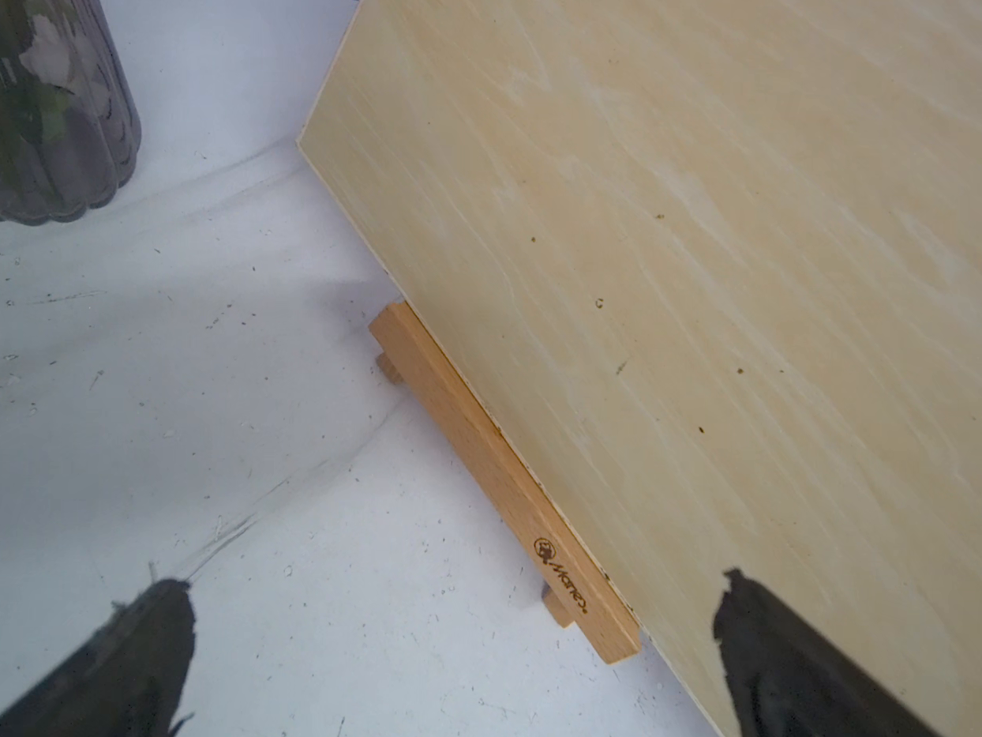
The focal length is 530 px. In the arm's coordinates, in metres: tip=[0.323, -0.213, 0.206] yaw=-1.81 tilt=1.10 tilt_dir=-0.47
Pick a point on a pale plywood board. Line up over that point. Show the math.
Pale plywood board: at (770, 136)
Spot straight below the gripper: (297, 657)
Offset right in the image ≈ 0.093 m
Offset up in the image ≈ 0.128 m
Image right, in the arm's axes = (cos(yaw), sin(yaw)) = (cos(-1.81), sin(-1.81)) = (-0.237, -0.972)
Image up, in the arm's axes = (-sin(yaw), cos(yaw)) = (0.972, -0.237)
Move = offset right × image right + offset up × image up = 0.093 × (-0.237, -0.972) + 0.128 × (0.972, -0.237) = (0.102, -0.121) m
New position = tip + move = (0.323, -0.213) + (0.102, -0.121) = (0.425, -0.334) m
Length of the move = √(0.102² + (-0.121)²) = 0.158 m
Lined up before moving (within 0.02 m)? 0.158 ≥ 0.02, so no
